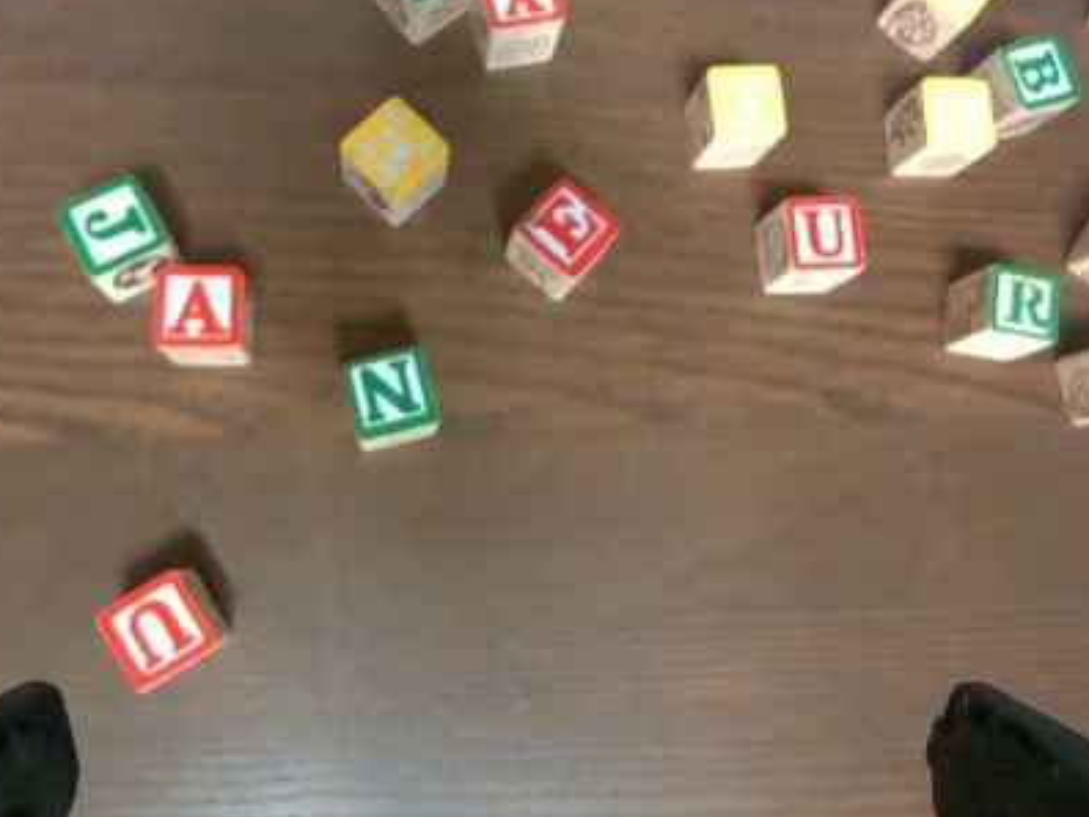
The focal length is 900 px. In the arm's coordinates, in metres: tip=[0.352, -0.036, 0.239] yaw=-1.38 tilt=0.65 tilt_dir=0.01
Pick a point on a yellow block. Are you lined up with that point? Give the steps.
Yellow block: at (394, 152)
Going straight down, the gripper lands at: (403, 623)
Gap right in the picture ≈ -0.008 m
Gap up in the picture ≈ 0.173 m
Picture right, in the arm's axes = (cos(yaw), sin(yaw)) = (cos(-1.38), sin(-1.38)) = (0.190, -0.982)
Picture up, in the arm's axes = (-sin(yaw), cos(yaw)) = (0.982, 0.190)
Move = gap right × picture right + gap up × picture up = -0.008 × (0.190, -0.982) + 0.173 × (0.982, 0.190) = (0.168, 0.041) m
New position = tip + move = (0.352, -0.036) + (0.168, 0.041) = (0.520, 0.005) m
Length of the move = √(0.168² + 0.041²) = 0.173 m
Lined up (within 0.02 m)? 0.173 ≥ 0.02, so no
